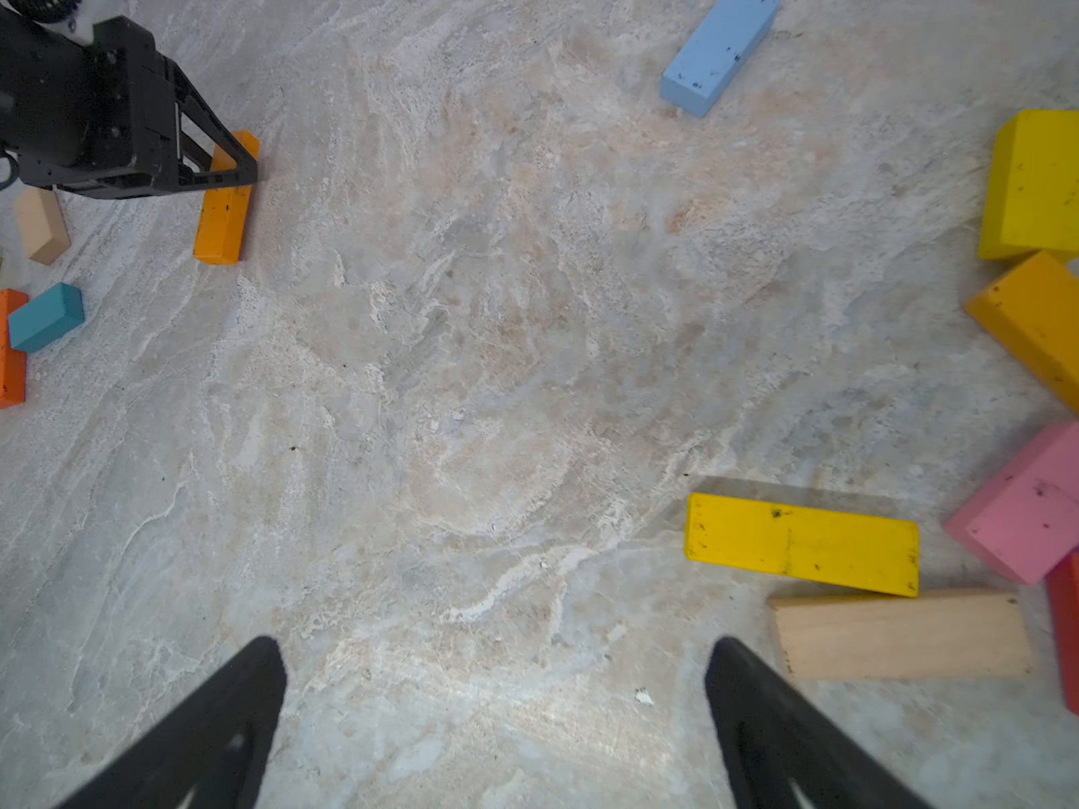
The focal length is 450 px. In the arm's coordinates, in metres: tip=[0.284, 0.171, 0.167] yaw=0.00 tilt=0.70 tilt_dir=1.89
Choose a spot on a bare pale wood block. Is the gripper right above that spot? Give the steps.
Bare pale wood block: pixel (948, 633)
Going straight down, the gripper lands at: (576, 564)
Offset right in the image: about 0.157 m
Offset up in the image: about -0.018 m
Image right, in the arm's axes = (cos(yaw), sin(yaw)) = (cos(0.00), sin(0.00)) = (1.000, 0.000)
Image up, in the arm's axes = (-sin(yaw), cos(yaw)) = (0.000, 1.000)
Move = offset right * image right + offset up * image up = 0.157 * (1.000, 0.000) + (-0.018) * (0.000, 1.000) = (0.157, -0.018) m
New position = tip + move = (0.284, 0.171) + (0.157, -0.018) = (0.441, 0.153) m
Distance to move = sqrt(0.157^2 + (-0.018)^2) = 0.158 m
Lined up (within 0.02 m)? 0.158 >= 0.02, so no
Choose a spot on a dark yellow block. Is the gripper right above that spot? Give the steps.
Dark yellow block: pixel (220, 234)
Going straight down, the gripper lands at: (576, 564)
Offset right in the image: about -0.240 m
Offset up in the image: about 0.200 m
Image right, in the arm's axes = (cos(yaw), sin(yaw)) = (cos(0.00), sin(0.00)) = (1.000, 0.000)
Image up, in the arm's axes = (-sin(yaw), cos(yaw)) = (0.000, 1.000)
Move = offset right * image right + offset up * image up = -0.240 * (1.000, 0.000) + 0.200 * (0.000, 1.000) = (-0.240, 0.200) m
New position = tip + move = (0.284, 0.171) + (-0.240, 0.200) = (0.044, 0.371) m
Distance to move = sqrt((-0.240)^2 + 0.200^2) = 0.312 m
Lined up (within 0.02 m)? 0.312 >= 0.02, so no
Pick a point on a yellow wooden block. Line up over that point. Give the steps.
Yellow wooden block: pixel (1038, 214)
Going straight down, the gripper lands at: (576, 564)
Offset right in the image: about 0.211 m
Offset up in the image: about 0.151 m
Image right, in the arm's axes = (cos(yaw), sin(yaw)) = (cos(0.00), sin(0.00)) = (1.000, 0.000)
Image up, in the arm's axes = (-sin(yaw), cos(yaw)) = (0.000, 1.000)
Move = offset right * image right + offset up * image up = 0.211 * (1.000, 0.000) + 0.151 * (0.000, 1.000) = (0.211, 0.151) m
New position = tip + move = (0.284, 0.171) + (0.211, 0.151) = (0.495, 0.322) m
Distance to move = sqrt(0.211^2 + 0.151^2) = 0.259 m
Lined up already (within 0.02 m)? 0.259 >= 0.02, so no
